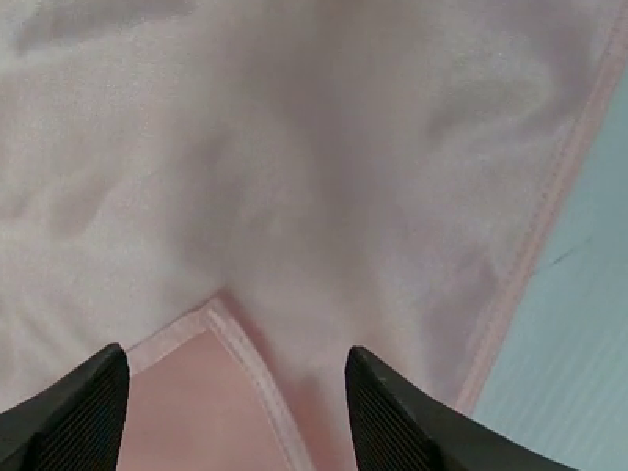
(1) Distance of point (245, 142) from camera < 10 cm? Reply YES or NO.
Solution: NO
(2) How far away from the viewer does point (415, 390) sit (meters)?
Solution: 0.107 m
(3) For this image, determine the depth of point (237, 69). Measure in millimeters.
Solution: 186 mm
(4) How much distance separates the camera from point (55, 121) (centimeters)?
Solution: 18.9 cm
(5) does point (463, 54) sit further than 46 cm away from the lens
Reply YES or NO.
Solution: NO
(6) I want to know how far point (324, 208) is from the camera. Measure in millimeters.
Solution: 197 mm
